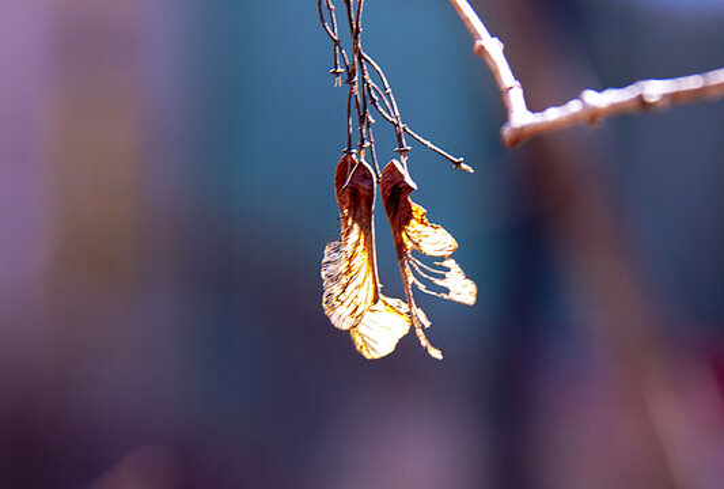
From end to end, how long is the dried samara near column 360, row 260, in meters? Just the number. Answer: 0.035
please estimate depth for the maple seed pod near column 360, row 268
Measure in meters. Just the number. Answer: 0.197
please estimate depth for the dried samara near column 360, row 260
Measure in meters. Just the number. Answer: 0.197
